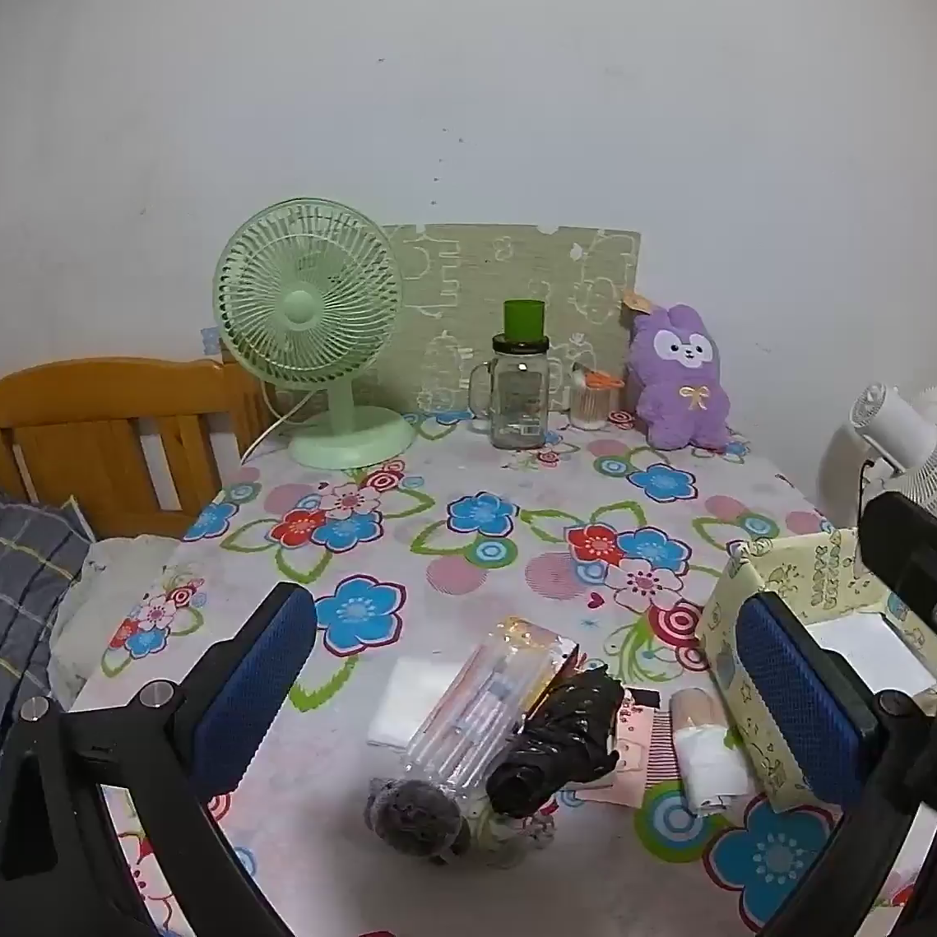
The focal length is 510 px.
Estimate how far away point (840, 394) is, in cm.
83.5
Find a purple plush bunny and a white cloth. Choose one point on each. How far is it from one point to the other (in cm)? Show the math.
Purple plush bunny: at (671, 352), depth ≈ 67.6 cm
White cloth: at (716, 775), depth ≈ 22.9 cm
Offset across the image ≈ 33.0 cm
Depth offset = 67.6 − 22.9 = 44.7 cm
Total distance = √(offset across the image² + depth offset²) = √(33.0² + 44.7²) = 55.6 cm
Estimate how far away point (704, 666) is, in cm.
32.9
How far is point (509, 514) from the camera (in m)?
0.52
